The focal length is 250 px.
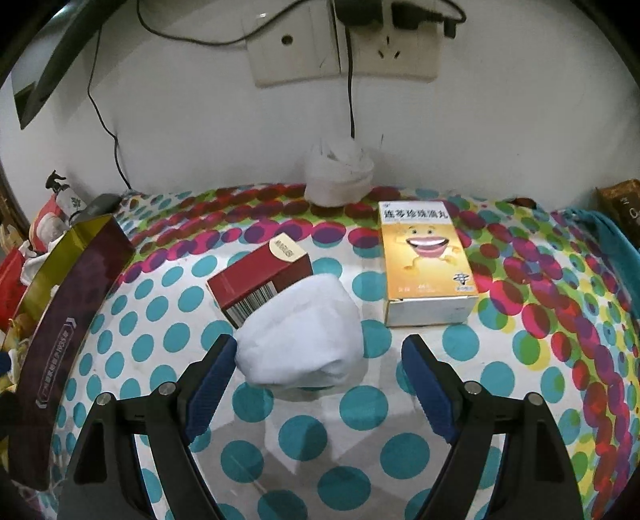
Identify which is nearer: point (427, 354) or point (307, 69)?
point (427, 354)

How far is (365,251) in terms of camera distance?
18.1cm

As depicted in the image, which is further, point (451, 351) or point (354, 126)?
point (354, 126)

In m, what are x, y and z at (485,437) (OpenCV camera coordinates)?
(0.046, 0.046, 0.044)

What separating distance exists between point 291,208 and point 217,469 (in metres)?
0.218

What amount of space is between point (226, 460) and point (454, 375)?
0.386 feet

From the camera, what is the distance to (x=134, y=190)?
335 mm

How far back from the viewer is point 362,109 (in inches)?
7.43

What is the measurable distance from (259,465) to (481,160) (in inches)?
11.84

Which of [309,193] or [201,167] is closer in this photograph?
[309,193]

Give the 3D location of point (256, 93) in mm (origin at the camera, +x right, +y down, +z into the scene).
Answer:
(-63, -179, 194)

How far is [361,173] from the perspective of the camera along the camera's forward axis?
194 mm

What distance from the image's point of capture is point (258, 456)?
9.6 centimetres

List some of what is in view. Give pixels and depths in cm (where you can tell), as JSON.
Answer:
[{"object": "socket", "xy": [344, 48]}, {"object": "yellow box", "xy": [428, 260], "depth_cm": 12.8}, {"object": "dotted tablecloth", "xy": [360, 404], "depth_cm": 11.1}, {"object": "white rolled sock", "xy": [302, 332], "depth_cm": 9.7}, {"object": "red box", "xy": [260, 276], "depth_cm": 13.9}, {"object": "white wad", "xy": [340, 172], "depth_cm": 19.0}]

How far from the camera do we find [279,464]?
9.3 cm

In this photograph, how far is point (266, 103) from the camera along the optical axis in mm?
202

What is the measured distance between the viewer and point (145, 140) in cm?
25.3

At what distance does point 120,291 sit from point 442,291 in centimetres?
27.7
